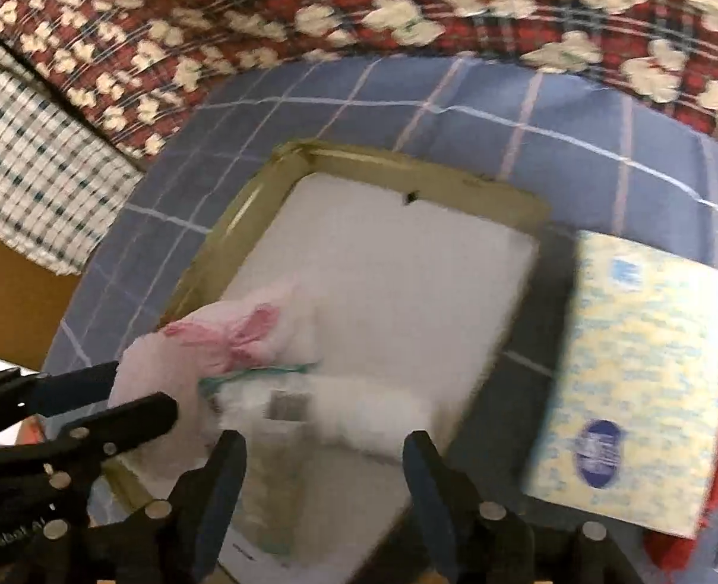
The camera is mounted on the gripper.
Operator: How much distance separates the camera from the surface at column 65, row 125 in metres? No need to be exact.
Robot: 0.59 m.
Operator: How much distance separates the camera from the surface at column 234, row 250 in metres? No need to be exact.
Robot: 0.26 m.
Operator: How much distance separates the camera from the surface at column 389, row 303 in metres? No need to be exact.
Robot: 0.22 m.
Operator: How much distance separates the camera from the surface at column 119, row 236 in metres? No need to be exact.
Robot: 0.39 m.
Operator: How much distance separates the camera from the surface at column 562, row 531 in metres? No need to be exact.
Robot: 0.07 m.
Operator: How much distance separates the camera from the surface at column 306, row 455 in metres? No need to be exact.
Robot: 0.19 m.
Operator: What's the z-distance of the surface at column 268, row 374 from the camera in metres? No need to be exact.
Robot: 0.18 m.
